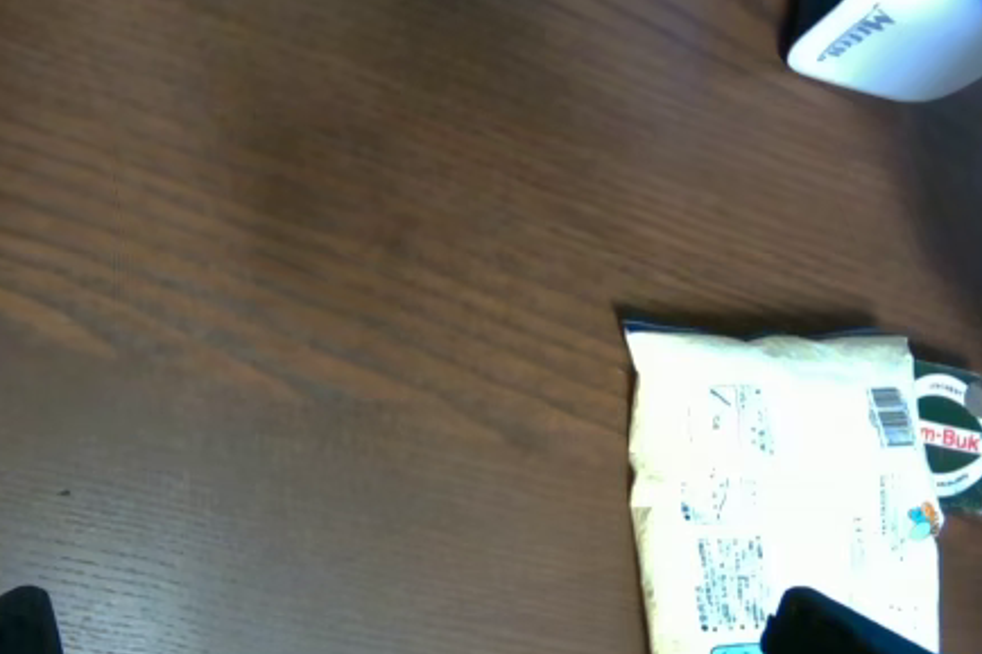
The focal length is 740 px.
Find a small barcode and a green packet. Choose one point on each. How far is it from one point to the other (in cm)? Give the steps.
Small barcode: pixel (890, 408), depth ≈ 29.7 cm
Green packet: pixel (960, 397), depth ≈ 32.9 cm
Gap across the image ≈ 5.3 cm
Depth gap = 32.9 − 29.7 = 3.2 cm
Distance = √(gap across the image² + depth gap²) = √(5.3² + 3.2²) = 6.2 cm
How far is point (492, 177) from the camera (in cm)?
31.4
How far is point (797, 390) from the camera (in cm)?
29.7
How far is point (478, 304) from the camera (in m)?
0.31
